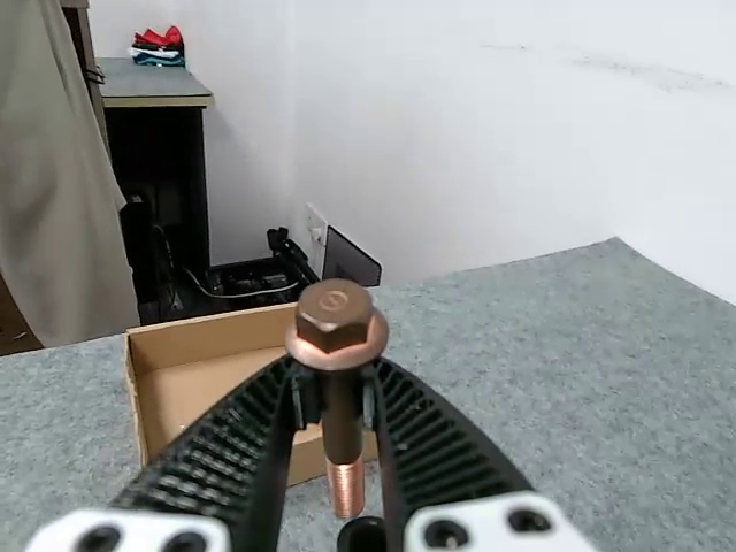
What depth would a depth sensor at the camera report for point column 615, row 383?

roughly 0.450 m

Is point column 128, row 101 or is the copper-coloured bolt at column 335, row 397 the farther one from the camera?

point column 128, row 101

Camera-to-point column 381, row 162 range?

roughly 1.247 m

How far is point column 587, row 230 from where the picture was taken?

roughly 0.754 m

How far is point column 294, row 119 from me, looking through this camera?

roughly 1.668 m

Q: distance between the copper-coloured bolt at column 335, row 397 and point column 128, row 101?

roughly 1.495 m

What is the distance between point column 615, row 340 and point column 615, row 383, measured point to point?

roughly 0.066 m

